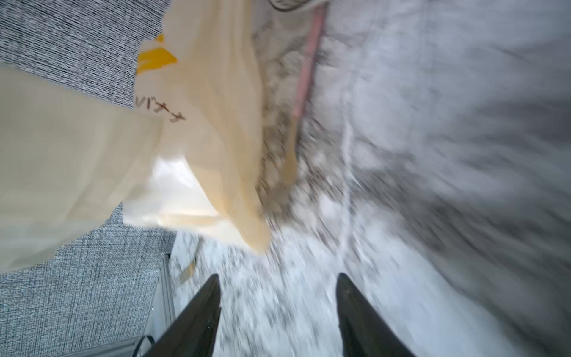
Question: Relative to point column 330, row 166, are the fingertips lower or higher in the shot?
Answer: lower

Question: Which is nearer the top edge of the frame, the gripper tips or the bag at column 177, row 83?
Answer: the bag at column 177, row 83

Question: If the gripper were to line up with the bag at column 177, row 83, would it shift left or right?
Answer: left

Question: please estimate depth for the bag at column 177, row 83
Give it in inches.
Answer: 6.8 inches

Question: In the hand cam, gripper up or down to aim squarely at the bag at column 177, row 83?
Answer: up

